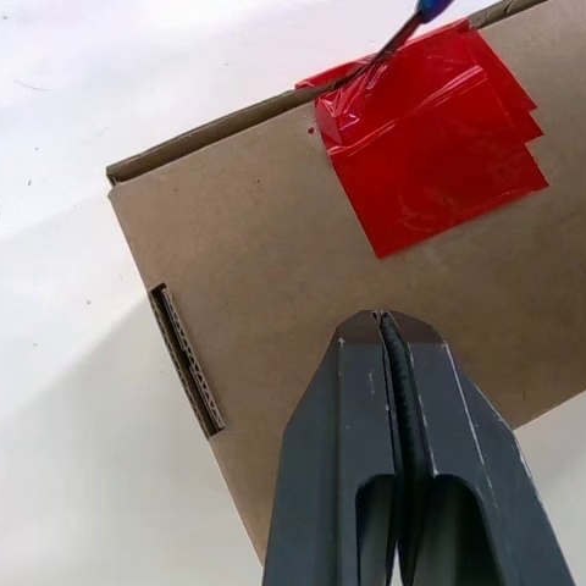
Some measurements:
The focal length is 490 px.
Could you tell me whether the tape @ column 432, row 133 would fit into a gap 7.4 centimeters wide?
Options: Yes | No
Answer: Yes
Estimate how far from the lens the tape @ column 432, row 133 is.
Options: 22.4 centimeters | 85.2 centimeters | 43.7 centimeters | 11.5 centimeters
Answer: 11.5 centimeters
